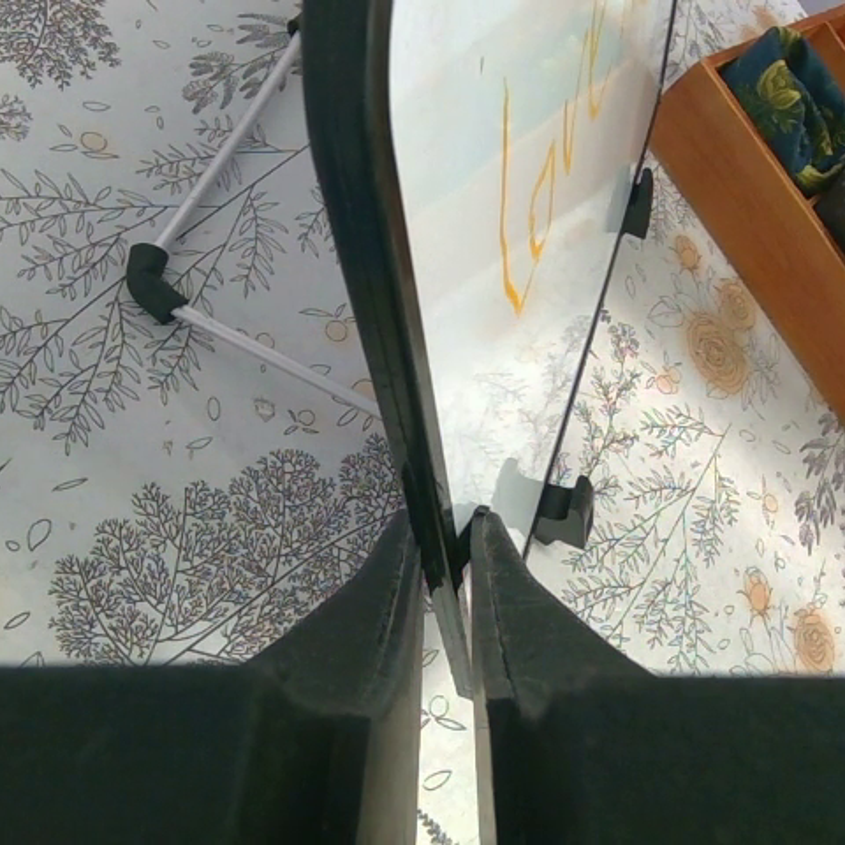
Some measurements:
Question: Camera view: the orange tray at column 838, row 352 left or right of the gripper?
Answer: Right.

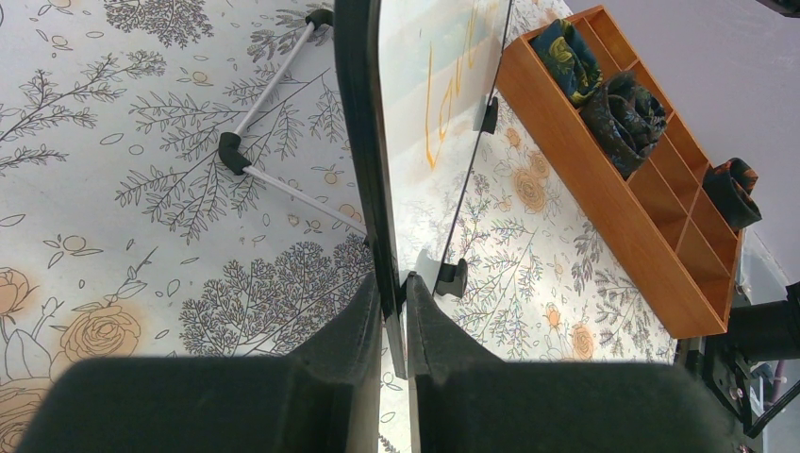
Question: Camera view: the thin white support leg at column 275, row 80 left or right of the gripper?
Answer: Left.

